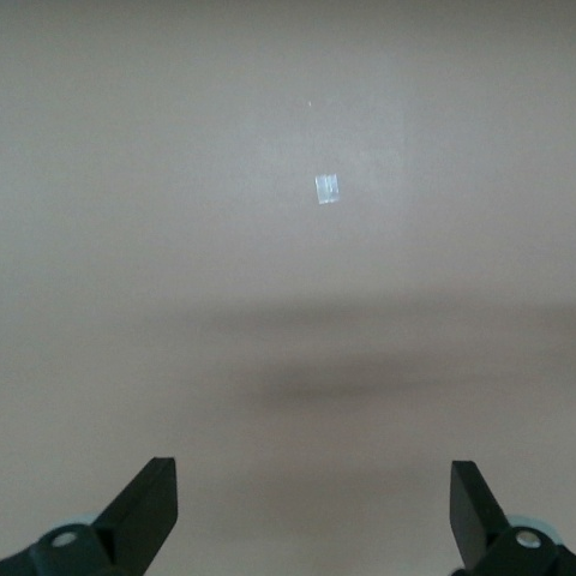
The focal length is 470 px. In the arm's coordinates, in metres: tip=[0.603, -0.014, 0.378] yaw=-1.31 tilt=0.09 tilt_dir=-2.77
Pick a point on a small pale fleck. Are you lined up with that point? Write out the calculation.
Small pale fleck: pixel (329, 195)
Spot straight below the gripper: (332, 289)
Offset right in the picture ≈ -0.001 m
Offset up in the picture ≈ 0.108 m
Picture right, in the arm's axes = (cos(yaw), sin(yaw)) = (cos(-1.31), sin(-1.31)) = (0.258, -0.966)
Picture up, in the arm's axes = (-sin(yaw), cos(yaw)) = (0.966, 0.258)
Move = offset right * picture right + offset up * picture up = -0.001 * (0.258, -0.966) + 0.108 * (0.966, 0.258) = (0.104, 0.029) m
New position = tip + move = (0.603, -0.014) + (0.104, 0.029) = (0.707, 0.015) m
Distance to move = sqrt(0.104^2 + 0.029^2) = 0.108 m
Lined up (within 0.02 m)? 0.108 >= 0.02, so no
